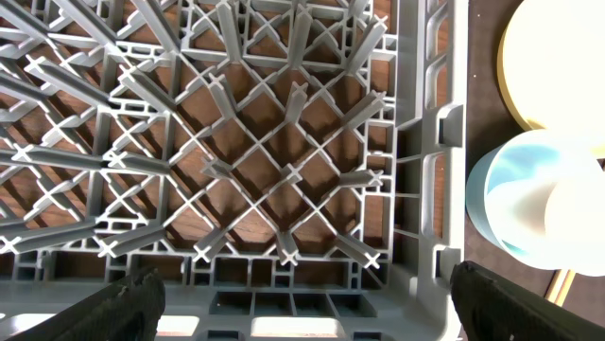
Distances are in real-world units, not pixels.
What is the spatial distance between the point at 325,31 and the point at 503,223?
22.9 centimetres

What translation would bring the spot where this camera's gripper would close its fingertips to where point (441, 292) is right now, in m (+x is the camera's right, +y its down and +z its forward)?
(0.093, 0.048, 0.111)

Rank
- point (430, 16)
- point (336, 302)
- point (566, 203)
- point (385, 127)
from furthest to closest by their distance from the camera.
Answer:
point (385, 127) > point (336, 302) > point (430, 16) > point (566, 203)

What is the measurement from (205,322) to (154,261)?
89mm

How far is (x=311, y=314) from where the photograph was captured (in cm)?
23.0

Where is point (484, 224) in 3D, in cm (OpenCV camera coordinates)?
(15.6, 4.7, 26.5)

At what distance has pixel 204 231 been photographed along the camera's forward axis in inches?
10.64

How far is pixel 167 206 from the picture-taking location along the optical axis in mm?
268

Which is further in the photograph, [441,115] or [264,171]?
[264,171]

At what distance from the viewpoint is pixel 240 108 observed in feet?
0.909

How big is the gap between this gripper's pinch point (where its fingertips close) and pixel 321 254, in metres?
0.192

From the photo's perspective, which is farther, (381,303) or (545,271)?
(545,271)

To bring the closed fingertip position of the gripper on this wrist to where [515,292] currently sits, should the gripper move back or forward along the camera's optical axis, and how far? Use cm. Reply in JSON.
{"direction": "back", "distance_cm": 2.6}

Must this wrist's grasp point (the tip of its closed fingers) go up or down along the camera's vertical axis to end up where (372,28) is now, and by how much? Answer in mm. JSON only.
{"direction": "up", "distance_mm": 131}

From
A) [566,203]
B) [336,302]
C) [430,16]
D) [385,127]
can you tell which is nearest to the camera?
[566,203]

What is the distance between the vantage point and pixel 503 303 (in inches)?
2.71

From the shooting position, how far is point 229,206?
27.4cm

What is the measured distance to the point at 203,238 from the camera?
249 millimetres

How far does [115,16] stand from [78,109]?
0.285 feet

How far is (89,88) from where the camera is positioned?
0.749ft

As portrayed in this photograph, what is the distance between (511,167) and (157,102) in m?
0.333

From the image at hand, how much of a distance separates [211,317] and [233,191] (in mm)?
105

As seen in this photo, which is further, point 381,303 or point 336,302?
point 336,302

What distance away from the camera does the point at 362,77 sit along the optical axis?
0.287 metres

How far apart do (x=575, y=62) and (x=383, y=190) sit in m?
0.249

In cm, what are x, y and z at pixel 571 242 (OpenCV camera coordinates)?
(18.7, 5.1, 21.4)

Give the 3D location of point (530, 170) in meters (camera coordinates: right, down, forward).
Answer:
(0.224, 0.000, 0.301)
